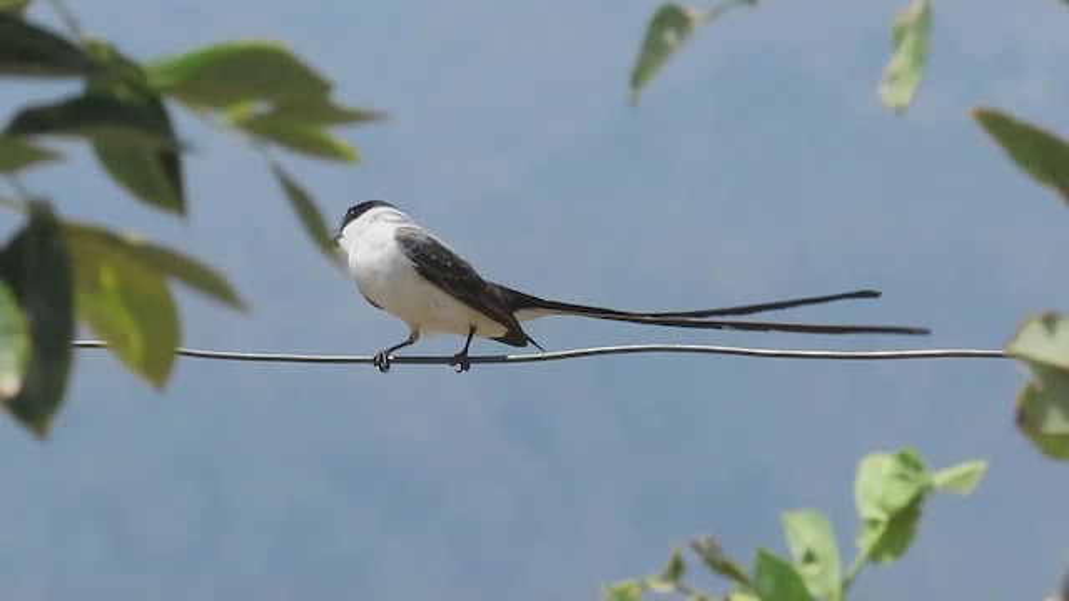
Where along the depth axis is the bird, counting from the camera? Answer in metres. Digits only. 1.43
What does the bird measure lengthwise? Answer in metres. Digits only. 0.35
